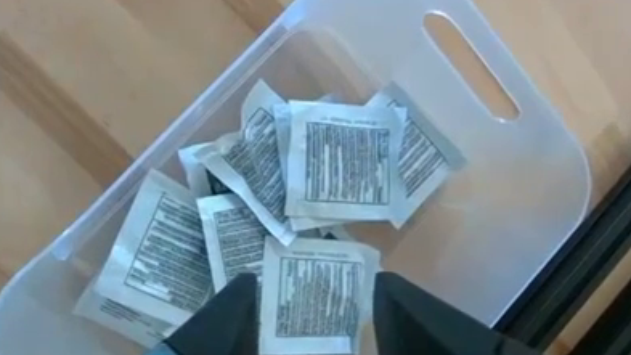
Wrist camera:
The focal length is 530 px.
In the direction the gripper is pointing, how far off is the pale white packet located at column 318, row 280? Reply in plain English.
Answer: It's 11.5cm.
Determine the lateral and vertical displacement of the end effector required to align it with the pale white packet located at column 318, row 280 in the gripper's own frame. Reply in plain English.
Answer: Move 0.7cm to the right and 5.6cm down.
